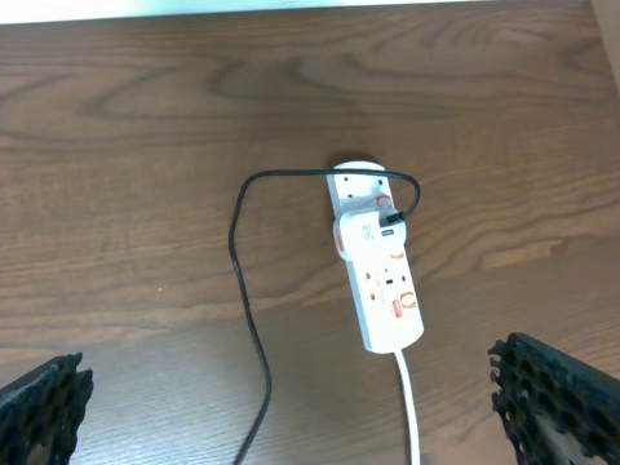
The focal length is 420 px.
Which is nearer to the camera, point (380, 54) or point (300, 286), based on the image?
point (300, 286)

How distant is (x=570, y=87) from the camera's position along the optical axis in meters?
0.610

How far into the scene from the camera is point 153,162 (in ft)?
1.445

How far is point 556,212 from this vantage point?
567 millimetres

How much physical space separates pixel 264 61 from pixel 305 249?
0.754 feet

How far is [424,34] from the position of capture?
0.560 metres

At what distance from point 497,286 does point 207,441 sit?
376 millimetres

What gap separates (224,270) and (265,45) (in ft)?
0.896

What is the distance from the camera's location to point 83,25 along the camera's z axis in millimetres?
445

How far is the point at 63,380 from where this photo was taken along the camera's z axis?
0.291 feet

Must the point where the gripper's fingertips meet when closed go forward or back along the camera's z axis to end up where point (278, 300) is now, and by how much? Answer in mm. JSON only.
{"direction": "forward", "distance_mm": 356}

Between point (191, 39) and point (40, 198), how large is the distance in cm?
24.5

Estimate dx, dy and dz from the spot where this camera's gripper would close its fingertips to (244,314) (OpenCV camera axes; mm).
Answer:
(-61, 52, 344)

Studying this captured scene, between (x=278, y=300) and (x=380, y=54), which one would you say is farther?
(x=380, y=54)

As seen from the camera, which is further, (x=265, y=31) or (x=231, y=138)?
(x=265, y=31)

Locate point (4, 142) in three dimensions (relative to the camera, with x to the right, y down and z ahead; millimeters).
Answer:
(-316, -93, 405)

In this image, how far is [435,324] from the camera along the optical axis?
1.621 ft

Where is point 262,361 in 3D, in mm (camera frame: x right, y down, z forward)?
(-50, 134, 434)

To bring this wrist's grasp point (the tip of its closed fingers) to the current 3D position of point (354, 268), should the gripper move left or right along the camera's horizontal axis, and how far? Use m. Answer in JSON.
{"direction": "right", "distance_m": 0.055}

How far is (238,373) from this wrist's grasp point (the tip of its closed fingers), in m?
0.357

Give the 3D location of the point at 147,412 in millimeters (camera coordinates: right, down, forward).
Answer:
(-160, 178, 399)

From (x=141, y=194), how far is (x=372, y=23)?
36.1 centimetres

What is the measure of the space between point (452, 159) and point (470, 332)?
211mm

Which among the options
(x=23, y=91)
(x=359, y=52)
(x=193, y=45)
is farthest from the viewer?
(x=359, y=52)

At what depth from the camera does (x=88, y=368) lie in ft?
1.232

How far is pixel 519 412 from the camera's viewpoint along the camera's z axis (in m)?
0.084

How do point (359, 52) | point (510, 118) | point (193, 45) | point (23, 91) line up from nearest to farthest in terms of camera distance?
point (23, 91), point (193, 45), point (359, 52), point (510, 118)
